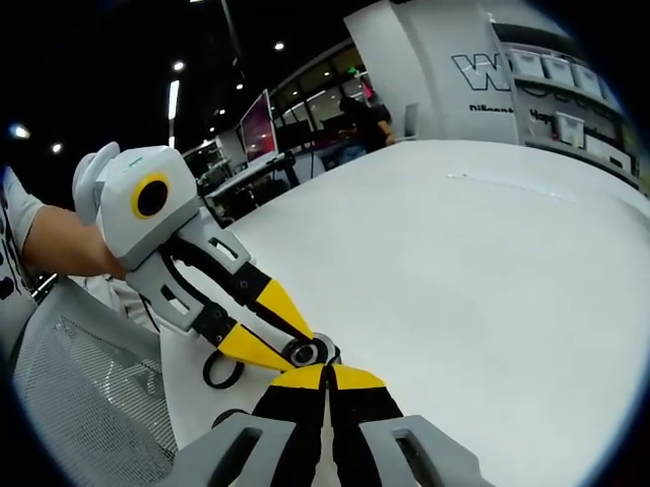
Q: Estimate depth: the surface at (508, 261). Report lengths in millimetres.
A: approximately 157 mm
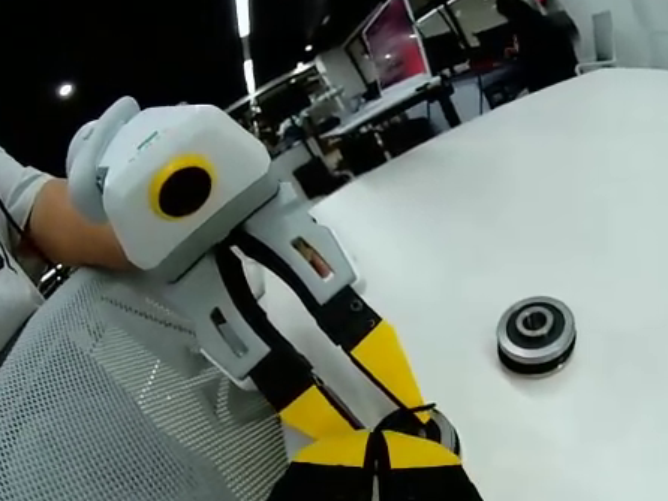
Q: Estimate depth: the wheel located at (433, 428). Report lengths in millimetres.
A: approximately 116 mm
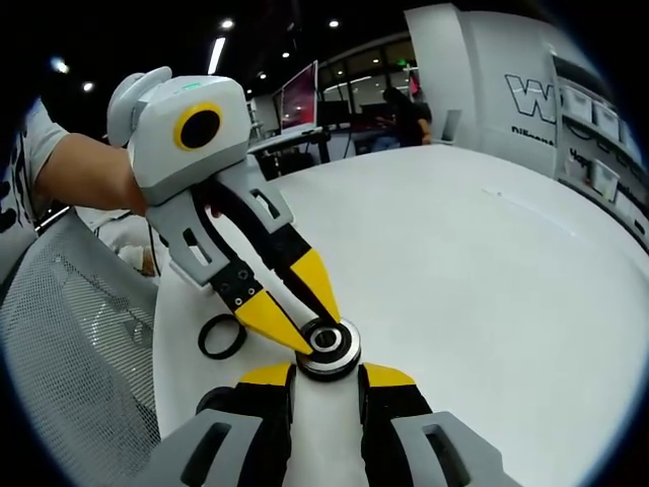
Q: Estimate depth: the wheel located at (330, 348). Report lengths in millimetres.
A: approximately 122 mm
